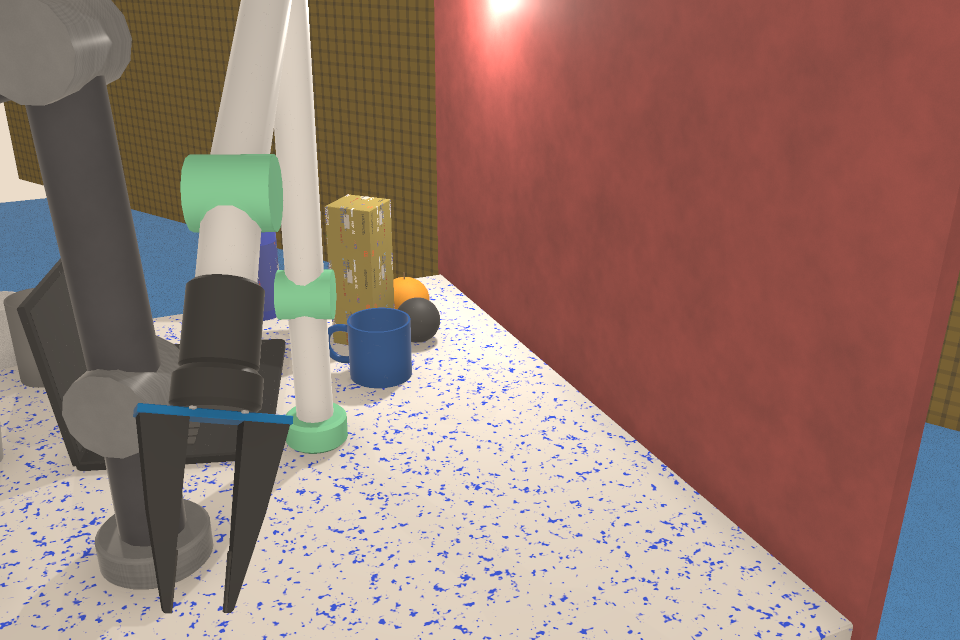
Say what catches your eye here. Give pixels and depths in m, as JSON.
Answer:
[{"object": "ball", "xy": [421, 318], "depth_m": 1.304}]

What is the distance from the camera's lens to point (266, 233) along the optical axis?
4.493 ft

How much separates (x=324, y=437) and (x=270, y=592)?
9.50 inches

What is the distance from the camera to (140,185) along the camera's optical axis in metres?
4.989

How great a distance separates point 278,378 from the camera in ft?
3.971

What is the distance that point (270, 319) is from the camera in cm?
142.0

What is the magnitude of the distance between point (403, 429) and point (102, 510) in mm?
347

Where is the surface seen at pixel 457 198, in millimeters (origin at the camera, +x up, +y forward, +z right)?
(198, 1481, -37)

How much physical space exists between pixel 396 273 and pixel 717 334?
3236 mm

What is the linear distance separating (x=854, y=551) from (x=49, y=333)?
840 millimetres

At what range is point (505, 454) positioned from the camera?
1.059m

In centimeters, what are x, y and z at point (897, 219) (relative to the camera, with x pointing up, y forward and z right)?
(7.6, 68.9, 31.6)

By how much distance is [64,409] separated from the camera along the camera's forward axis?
0.777m

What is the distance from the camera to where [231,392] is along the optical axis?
23.30 inches

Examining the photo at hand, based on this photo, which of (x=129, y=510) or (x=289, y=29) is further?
(x=289, y=29)

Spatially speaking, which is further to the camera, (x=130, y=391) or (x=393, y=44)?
(x=393, y=44)

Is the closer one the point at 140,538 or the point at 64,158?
the point at 64,158

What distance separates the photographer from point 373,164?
12.955 feet
